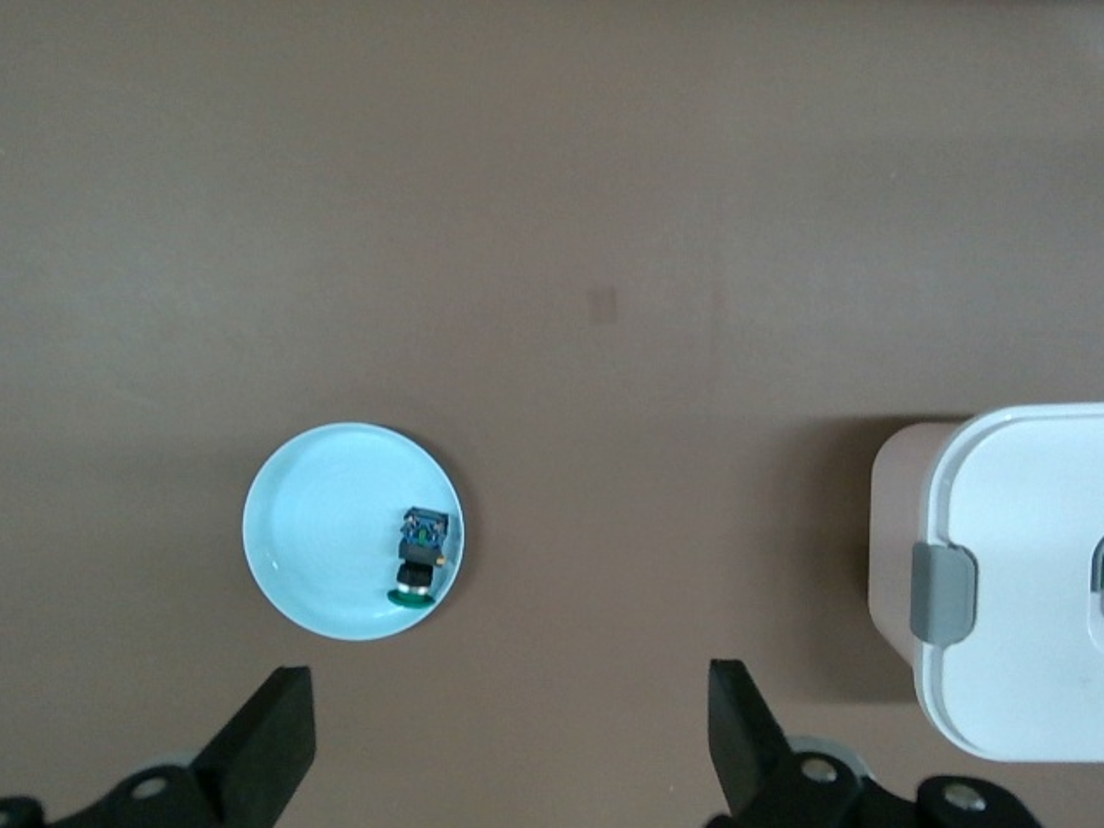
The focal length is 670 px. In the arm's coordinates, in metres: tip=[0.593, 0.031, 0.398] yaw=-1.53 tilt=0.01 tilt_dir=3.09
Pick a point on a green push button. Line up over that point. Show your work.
Green push button: at (418, 556)
Spot straight below the gripper: (546, 447)
Gap right in the picture ~ -0.105 m
Gap up in the picture ~ -0.083 m
Picture right, in the arm's axes = (cos(yaw), sin(yaw)) = (cos(-1.53), sin(-1.53)) = (0.041, -0.999)
Picture up, in the arm's axes = (-sin(yaw), cos(yaw)) = (0.999, 0.041)
Move = gap right * picture right + gap up * picture up = -0.105 * (0.041, -0.999) + (-0.083) * (0.999, 0.041) = (-0.087, 0.101) m
Goal = tip + move = (0.593, 0.031) + (-0.087, 0.101) = (0.506, 0.132) m
Distance to move = sqrt((-0.087)**2 + 0.101**2) = 0.133 m
Lined up to begin with (within 0.02 m)? 0.133 >= 0.02, so no
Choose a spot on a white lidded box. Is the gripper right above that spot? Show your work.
White lidded box: at (1018, 518)
Spot straight below the gripper: (546, 447)
Gap right in the picture ~ 0.298 m
Gap up in the picture ~ -0.028 m
Picture right, in the arm's axes = (cos(yaw), sin(yaw)) = (cos(-1.53), sin(-1.53)) = (0.041, -0.999)
Picture up, in the arm's axes = (-sin(yaw), cos(yaw)) = (0.999, 0.041)
Move = gap right * picture right + gap up * picture up = 0.298 * (0.041, -0.999) + (-0.028) * (0.999, 0.041) = (-0.016, -0.299) m
Goal = tip + move = (0.593, 0.031) + (-0.016, -0.299) = (0.577, -0.268) m
Distance to move = sqrt((-0.016)**2 + (-0.299)**2) = 0.299 m
Lined up (within 0.02 m)? 0.299 >= 0.02, so no
